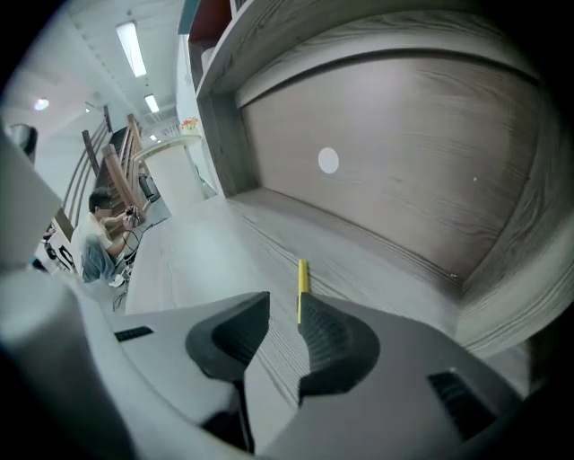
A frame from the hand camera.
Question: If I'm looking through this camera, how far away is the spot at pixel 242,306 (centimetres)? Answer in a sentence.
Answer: I'd estimate 7.7 cm.

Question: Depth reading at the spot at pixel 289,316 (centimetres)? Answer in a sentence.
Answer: That's 13.8 cm.

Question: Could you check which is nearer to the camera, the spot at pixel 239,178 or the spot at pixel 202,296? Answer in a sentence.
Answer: The spot at pixel 202,296 is nearer.

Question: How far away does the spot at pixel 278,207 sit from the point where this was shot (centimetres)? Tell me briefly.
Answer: Roughly 34.1 cm from the viewpoint.

